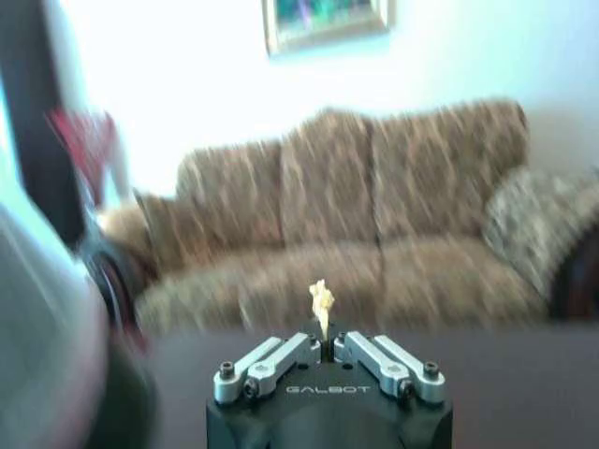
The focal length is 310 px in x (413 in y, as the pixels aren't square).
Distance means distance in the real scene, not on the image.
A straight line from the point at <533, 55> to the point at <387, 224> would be 1.1 meters long.
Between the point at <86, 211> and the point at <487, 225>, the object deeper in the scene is the point at <86, 211>.
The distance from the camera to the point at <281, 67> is 2.1 meters.
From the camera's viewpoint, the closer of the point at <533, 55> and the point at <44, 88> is the point at <533, 55>.
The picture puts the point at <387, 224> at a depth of 1.7 meters.
